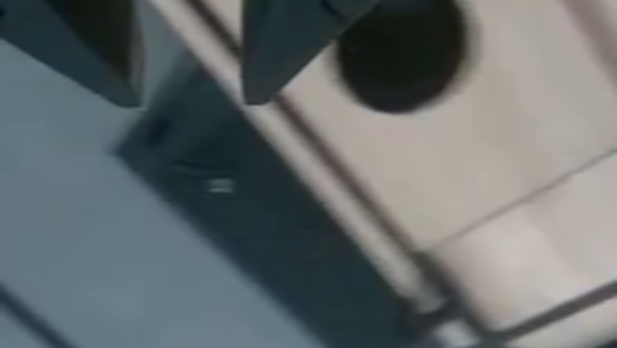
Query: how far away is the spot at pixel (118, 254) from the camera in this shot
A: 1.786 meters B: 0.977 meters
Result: A
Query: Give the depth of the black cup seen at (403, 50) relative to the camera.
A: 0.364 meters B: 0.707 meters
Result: A
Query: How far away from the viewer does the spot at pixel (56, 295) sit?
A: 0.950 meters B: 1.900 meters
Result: B
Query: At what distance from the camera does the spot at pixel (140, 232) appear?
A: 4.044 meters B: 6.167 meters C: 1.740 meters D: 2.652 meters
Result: C
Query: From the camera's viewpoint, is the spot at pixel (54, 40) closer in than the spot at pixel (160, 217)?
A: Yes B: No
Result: A
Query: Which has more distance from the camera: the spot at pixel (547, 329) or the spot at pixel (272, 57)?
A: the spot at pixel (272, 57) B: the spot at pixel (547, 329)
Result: B
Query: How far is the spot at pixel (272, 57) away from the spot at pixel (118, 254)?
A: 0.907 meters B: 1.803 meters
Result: B
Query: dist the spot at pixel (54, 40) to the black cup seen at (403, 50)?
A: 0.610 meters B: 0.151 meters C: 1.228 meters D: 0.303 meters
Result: D
